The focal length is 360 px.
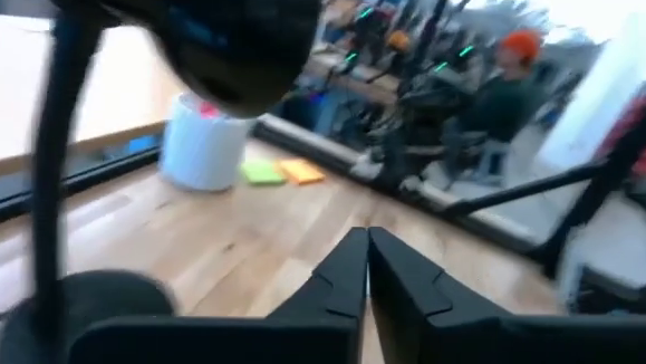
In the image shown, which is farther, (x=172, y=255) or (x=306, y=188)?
(x=306, y=188)

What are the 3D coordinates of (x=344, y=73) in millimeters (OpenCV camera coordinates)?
(136, -686, 2277)

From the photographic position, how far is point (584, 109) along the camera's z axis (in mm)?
4156

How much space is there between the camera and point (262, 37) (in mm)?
211

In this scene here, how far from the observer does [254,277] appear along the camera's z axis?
0.44 metres

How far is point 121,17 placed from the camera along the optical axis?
7.74 inches

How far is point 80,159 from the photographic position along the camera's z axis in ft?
2.07

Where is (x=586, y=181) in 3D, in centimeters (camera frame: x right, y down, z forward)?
(49.7, -0.1, 65.7)

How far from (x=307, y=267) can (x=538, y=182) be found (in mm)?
494

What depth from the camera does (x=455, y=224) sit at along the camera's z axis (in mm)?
755

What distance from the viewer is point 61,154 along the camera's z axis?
229mm

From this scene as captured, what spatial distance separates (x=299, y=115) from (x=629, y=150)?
6.898 feet

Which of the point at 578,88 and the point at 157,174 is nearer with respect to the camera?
the point at 157,174

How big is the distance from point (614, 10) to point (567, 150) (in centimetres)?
163.5

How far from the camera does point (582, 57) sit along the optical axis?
4095 mm

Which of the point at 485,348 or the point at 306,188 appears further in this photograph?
the point at 306,188

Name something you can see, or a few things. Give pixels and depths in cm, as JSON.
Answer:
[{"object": "lamp", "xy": [78, 300], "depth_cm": 30.6}]

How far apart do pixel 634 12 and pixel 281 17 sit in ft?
17.55
